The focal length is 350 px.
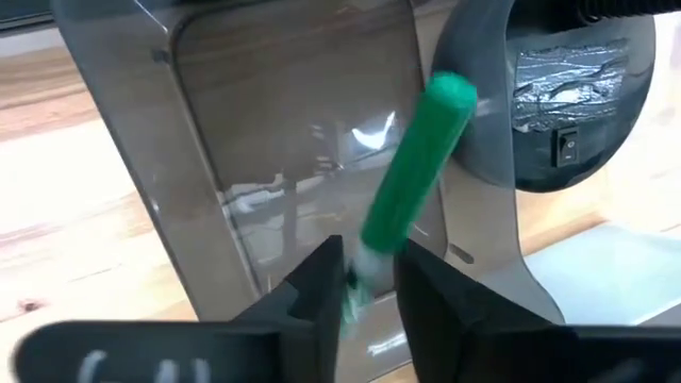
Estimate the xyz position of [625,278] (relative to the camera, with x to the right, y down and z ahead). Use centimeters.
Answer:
(16.6, 4.9, 20.1)

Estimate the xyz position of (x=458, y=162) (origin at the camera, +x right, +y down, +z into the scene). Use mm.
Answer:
(68, -19, 203)

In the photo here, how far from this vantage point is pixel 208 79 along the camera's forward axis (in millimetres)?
156

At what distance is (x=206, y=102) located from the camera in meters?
0.158

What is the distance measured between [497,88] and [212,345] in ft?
0.544

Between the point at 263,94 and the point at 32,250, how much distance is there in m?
0.128

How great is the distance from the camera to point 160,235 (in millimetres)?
169

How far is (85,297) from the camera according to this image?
0.552 feet

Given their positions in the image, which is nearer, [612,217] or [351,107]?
[351,107]

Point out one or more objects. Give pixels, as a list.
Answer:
- green marker [416,168]

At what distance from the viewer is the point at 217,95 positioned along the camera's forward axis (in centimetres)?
15.9

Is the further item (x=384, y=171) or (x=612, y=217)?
(x=612, y=217)

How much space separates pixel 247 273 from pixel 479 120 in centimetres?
14.4

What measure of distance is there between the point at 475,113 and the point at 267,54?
102 millimetres

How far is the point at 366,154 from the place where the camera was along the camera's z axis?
0.613 feet

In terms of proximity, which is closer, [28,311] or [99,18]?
[99,18]

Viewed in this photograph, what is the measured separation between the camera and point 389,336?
0.229 meters

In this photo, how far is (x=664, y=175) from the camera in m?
0.262
